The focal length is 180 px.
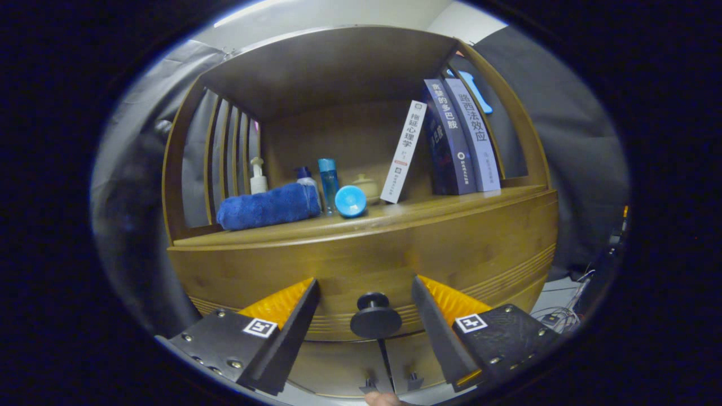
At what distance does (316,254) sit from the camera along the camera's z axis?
14.6 centimetres

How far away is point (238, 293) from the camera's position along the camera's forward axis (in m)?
0.14

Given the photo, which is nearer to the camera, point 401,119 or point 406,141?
point 406,141

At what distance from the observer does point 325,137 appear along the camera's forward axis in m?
0.50

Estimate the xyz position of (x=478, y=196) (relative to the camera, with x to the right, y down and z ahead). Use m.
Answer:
(0.134, -0.019, 0.189)

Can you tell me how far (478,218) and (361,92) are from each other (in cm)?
49.9

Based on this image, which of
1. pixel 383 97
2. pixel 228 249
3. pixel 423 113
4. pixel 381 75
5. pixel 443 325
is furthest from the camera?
pixel 383 97

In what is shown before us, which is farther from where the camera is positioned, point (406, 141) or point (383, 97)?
point (383, 97)

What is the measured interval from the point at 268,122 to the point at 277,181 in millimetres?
242

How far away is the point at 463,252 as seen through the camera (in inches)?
5.86

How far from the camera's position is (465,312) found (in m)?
0.08

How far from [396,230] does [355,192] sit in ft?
0.20

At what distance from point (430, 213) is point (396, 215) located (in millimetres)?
30

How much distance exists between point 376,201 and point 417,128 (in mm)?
197

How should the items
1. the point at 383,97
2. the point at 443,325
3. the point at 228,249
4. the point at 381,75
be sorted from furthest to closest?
the point at 383,97 > the point at 381,75 > the point at 228,249 > the point at 443,325

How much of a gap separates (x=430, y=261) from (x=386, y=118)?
0.51m

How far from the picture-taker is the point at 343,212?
7.04 inches

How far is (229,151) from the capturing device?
32.3 centimetres

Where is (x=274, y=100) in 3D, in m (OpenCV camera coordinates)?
(-0.248, -0.346, 0.371)

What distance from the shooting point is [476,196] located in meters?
0.20

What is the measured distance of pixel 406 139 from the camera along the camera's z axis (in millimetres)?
326

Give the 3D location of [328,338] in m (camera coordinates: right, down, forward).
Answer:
(-0.040, 0.155, 0.146)

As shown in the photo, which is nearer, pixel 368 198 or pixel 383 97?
pixel 368 198
